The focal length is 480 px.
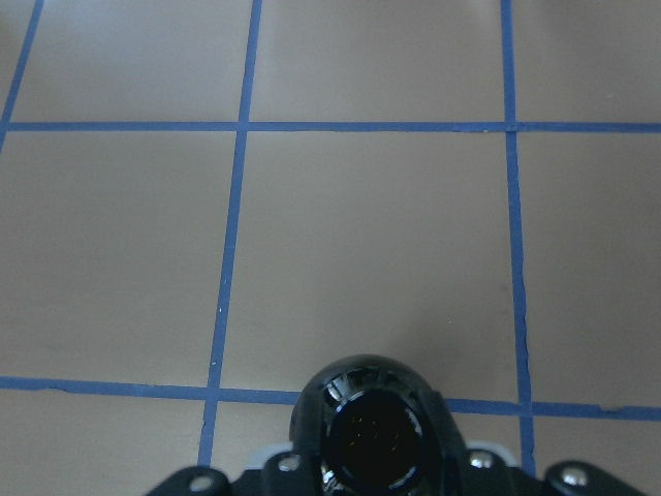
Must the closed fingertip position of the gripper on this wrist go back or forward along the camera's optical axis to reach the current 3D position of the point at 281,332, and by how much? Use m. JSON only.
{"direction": "forward", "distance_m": 0.229}

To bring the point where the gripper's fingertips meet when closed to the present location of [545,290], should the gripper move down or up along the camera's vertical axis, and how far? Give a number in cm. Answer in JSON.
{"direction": "up", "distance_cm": 2.3}

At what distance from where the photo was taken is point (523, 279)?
0.39m

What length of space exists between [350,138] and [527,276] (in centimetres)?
19.3

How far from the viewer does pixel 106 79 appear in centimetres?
47.5

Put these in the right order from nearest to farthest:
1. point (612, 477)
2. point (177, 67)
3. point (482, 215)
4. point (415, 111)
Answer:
1. point (612, 477)
2. point (482, 215)
3. point (415, 111)
4. point (177, 67)

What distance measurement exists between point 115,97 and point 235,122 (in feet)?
0.42

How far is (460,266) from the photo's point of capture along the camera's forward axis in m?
0.39

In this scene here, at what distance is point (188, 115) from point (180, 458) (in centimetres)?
30.2

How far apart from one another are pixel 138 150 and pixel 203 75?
0.317 feet

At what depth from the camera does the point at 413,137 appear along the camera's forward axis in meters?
0.43

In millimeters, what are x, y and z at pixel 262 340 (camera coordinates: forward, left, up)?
(388, 59, -76)

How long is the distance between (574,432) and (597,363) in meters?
0.06

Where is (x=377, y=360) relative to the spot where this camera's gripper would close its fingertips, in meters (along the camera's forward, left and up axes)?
(0.034, -0.005, 0.012)

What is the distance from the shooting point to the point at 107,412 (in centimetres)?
38.1

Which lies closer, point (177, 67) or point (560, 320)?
point (560, 320)

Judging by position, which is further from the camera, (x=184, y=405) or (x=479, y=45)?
(x=479, y=45)

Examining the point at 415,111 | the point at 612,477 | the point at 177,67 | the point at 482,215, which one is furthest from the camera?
the point at 177,67

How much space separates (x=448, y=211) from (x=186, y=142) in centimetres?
24.9

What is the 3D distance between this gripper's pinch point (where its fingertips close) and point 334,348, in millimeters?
223

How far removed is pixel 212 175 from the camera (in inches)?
17.12

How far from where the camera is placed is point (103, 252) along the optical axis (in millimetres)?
421

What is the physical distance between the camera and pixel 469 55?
0.45m

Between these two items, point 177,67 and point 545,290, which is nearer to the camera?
point 545,290

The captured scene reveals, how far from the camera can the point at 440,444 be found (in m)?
0.12

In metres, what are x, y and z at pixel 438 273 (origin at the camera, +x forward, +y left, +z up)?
(0.393, -0.085, -0.022)

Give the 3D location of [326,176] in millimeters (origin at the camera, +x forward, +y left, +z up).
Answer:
(426, 7, 63)
